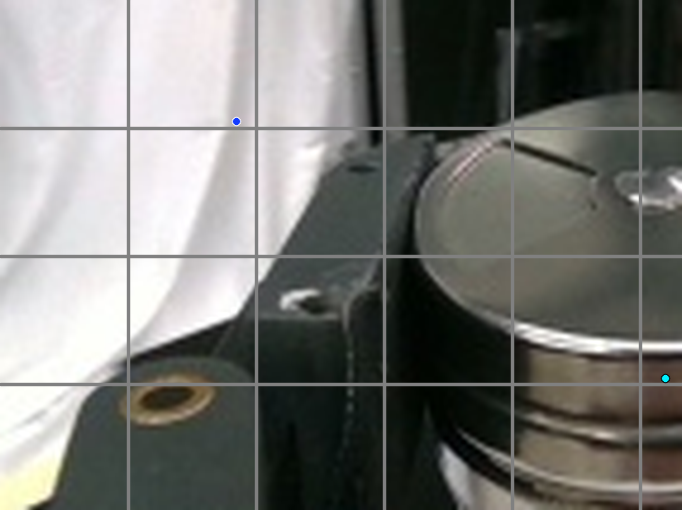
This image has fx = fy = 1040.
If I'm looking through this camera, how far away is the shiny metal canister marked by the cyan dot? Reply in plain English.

Its depth is about 0.07 metres.

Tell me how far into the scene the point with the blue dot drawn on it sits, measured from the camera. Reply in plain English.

Roughly 1.82 metres.

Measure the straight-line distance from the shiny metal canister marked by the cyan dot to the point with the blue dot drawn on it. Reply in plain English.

Around 1.78 metres, point to point.

